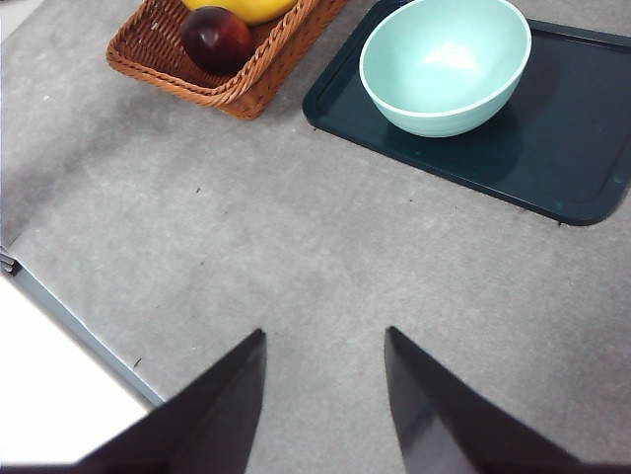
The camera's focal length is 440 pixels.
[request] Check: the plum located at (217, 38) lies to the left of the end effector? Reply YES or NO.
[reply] YES
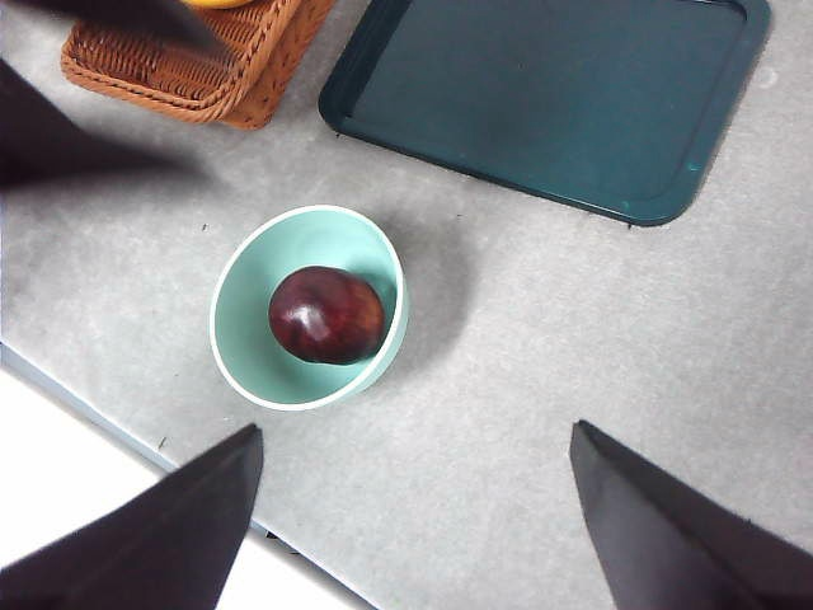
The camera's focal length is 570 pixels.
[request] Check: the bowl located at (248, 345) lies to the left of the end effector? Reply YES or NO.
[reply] YES
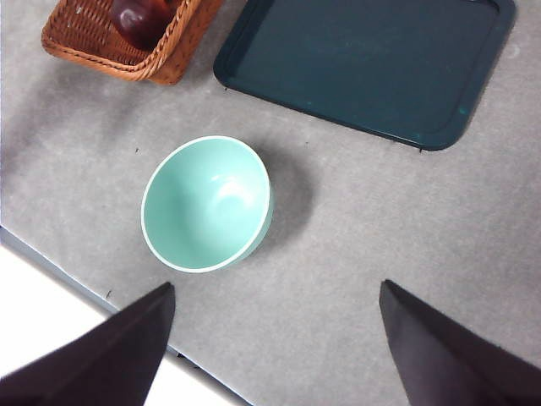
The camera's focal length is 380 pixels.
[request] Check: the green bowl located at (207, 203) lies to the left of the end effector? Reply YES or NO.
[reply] YES
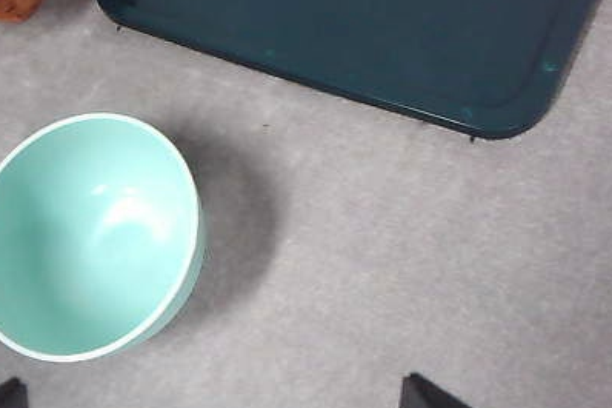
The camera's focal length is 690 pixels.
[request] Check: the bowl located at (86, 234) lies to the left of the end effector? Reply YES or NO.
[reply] YES
